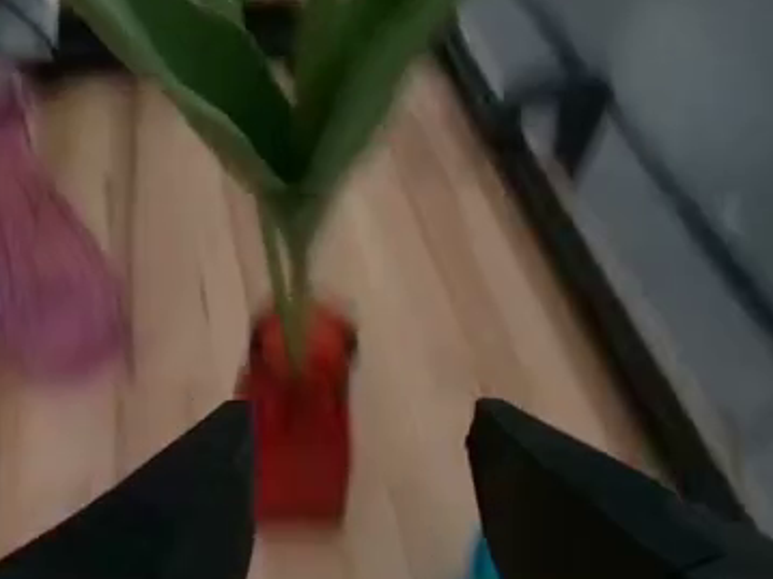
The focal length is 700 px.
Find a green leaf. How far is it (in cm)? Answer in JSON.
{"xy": [175, 39], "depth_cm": 12.4}
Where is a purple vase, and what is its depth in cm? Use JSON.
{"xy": [46, 287], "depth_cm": 30.1}
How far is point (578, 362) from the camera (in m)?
0.364
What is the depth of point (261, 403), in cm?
24.3
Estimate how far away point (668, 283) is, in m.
1.564
